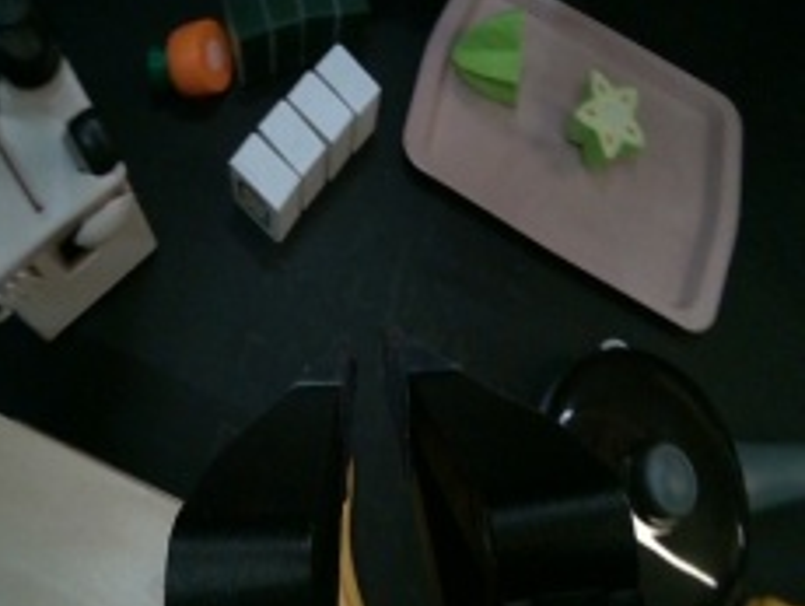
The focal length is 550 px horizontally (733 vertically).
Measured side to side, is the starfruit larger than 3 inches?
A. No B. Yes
A
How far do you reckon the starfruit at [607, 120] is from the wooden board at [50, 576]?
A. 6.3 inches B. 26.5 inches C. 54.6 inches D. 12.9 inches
D
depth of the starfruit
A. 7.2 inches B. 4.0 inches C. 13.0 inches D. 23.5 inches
C
